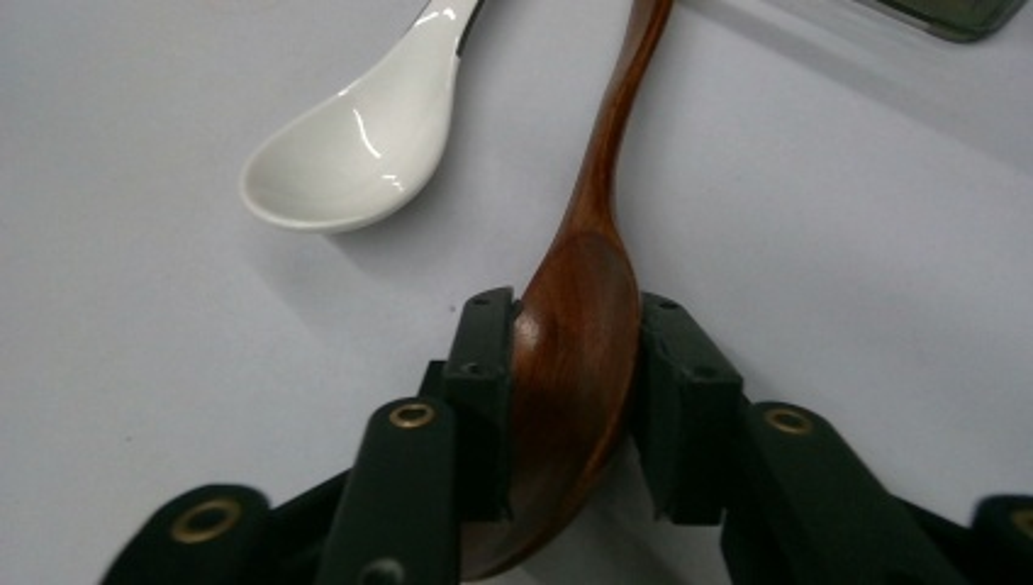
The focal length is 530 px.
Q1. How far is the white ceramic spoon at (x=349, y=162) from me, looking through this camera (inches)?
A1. 5.0

